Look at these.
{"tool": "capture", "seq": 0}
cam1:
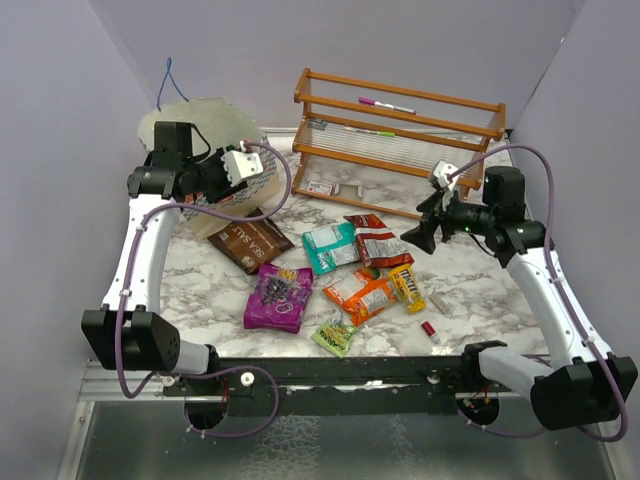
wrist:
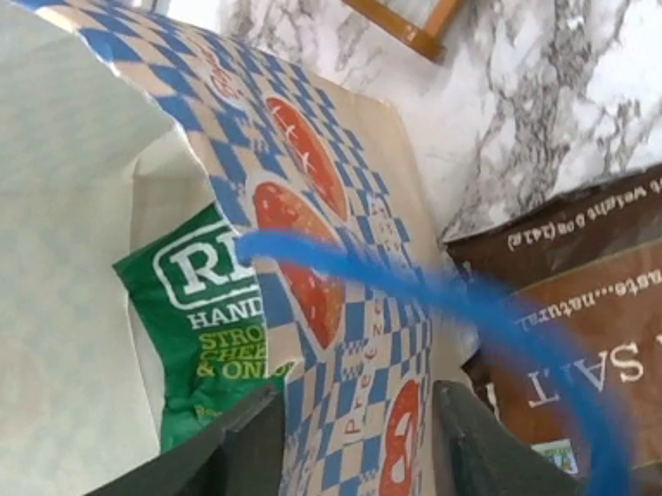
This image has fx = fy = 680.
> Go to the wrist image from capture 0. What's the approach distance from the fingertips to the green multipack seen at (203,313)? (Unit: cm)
19.2 centimeters from the fingertips.
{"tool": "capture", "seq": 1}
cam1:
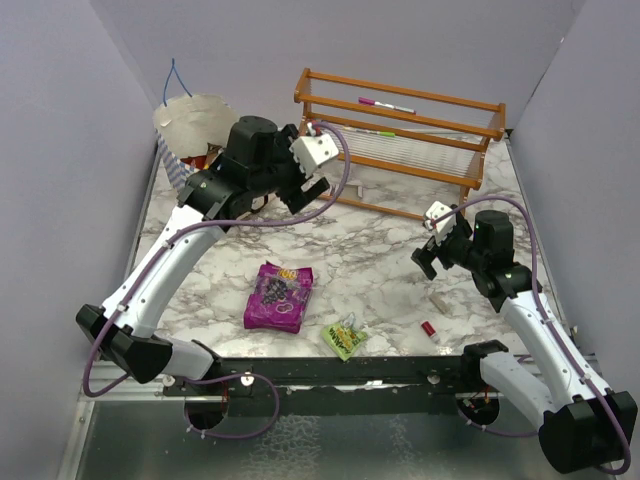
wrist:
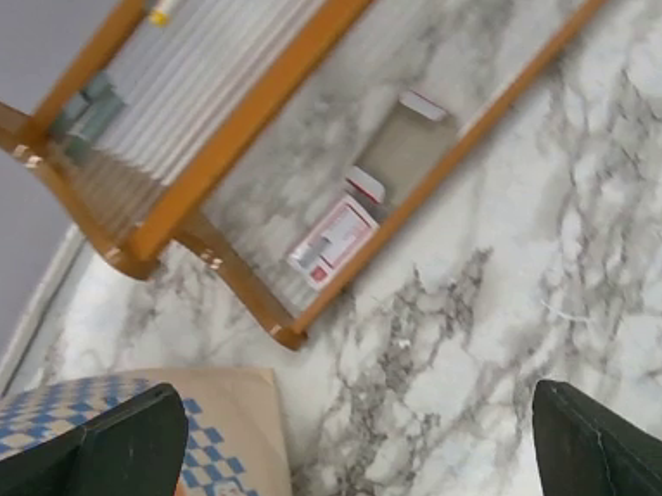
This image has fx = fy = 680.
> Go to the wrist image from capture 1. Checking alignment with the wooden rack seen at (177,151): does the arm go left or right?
Left.
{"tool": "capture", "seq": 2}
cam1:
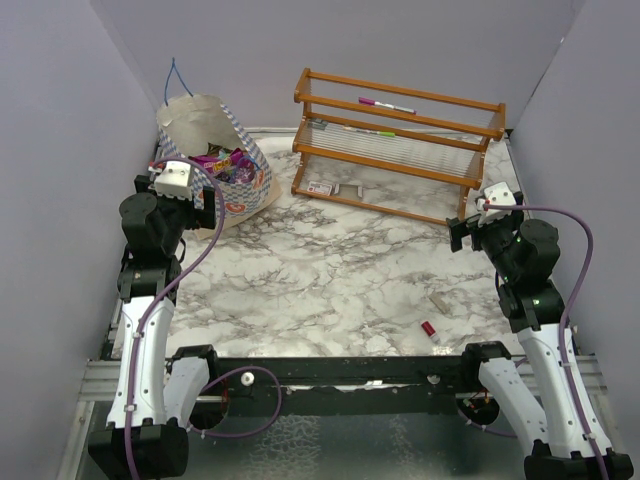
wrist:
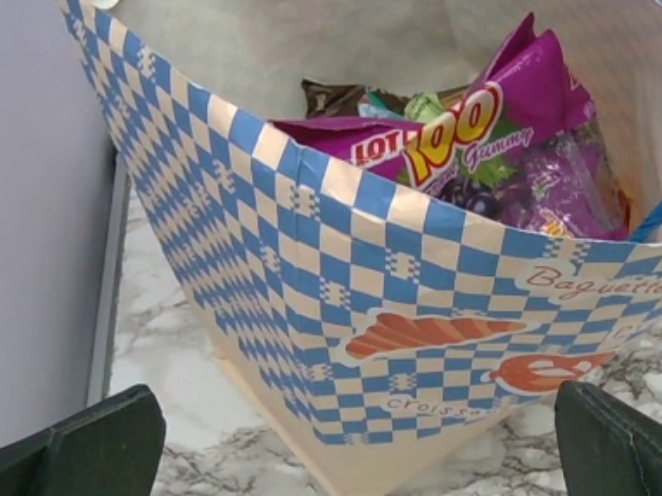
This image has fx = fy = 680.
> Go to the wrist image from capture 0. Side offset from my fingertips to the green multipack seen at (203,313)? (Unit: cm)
Around 10.9 centimeters to the left.
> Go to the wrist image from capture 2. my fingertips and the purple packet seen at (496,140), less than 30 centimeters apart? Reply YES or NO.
YES
